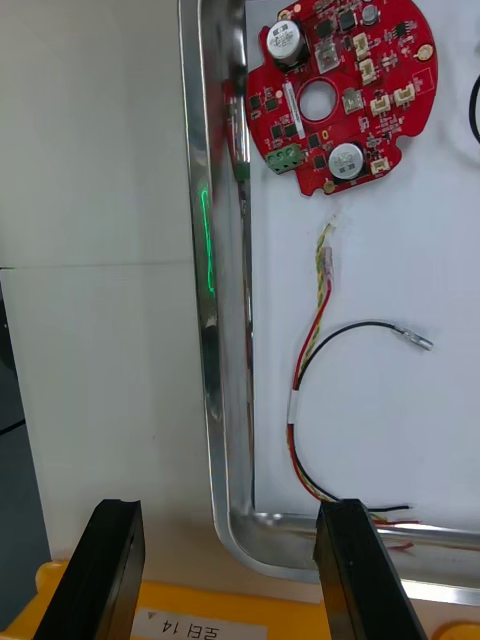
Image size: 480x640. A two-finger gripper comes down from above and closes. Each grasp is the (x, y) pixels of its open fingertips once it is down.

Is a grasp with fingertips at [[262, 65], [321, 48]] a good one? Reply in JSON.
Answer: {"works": true}

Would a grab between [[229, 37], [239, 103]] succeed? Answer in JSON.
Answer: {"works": false, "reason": "misses"}

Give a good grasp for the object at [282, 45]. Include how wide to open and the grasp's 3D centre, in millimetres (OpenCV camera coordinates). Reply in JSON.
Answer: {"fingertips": [[258, 83], [323, 14]], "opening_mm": 40, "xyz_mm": [28, -130, 189]}

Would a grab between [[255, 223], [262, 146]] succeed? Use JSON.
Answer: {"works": false, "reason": "misses"}

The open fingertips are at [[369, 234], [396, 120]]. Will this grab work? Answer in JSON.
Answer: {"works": false, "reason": "slips"}

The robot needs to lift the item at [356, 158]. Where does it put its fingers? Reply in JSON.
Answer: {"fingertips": [[326, 196], [369, 126]]}

